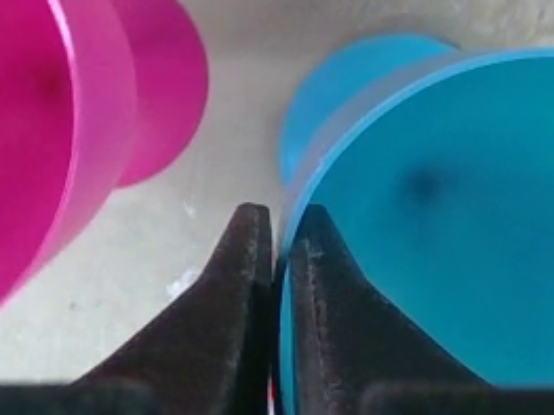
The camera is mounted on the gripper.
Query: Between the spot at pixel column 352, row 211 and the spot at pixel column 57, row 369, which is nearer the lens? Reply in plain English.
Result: It looks like the spot at pixel column 352, row 211 is nearer.
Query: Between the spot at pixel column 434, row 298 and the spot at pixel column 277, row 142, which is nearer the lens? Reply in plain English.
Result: It looks like the spot at pixel column 434, row 298 is nearer.
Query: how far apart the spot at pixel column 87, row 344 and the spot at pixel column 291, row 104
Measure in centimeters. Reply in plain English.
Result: Looks like 10.9 centimeters.
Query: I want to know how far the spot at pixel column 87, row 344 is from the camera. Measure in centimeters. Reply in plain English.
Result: That's 32.2 centimeters.
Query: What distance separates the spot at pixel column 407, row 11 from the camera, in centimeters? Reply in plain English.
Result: Approximately 29.5 centimeters.
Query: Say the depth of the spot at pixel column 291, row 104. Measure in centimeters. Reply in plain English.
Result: About 30.0 centimeters from the camera.
